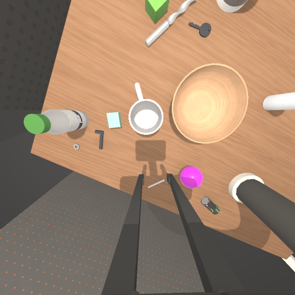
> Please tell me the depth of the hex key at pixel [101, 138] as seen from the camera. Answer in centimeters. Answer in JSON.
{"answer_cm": 31.9}
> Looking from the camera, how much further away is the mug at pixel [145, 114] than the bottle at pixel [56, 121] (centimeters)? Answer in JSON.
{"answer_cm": 10.0}
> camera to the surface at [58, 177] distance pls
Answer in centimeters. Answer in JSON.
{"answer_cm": 119.5}
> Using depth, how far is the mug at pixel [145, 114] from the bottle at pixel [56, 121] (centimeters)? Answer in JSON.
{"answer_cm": 18.3}
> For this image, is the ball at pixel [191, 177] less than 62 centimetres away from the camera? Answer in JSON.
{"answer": true}
